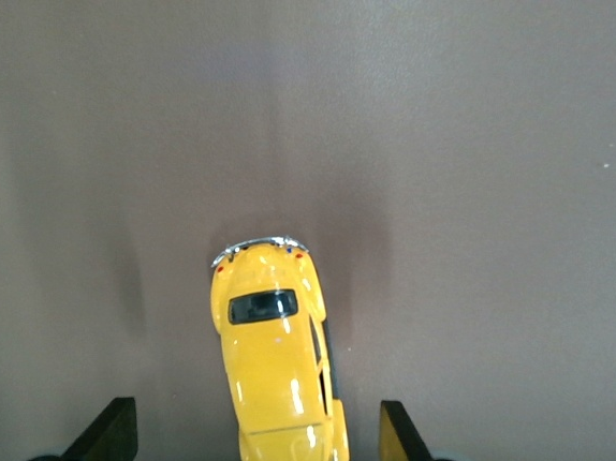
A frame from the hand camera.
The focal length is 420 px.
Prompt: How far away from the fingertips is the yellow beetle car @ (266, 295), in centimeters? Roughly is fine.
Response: 5 centimeters

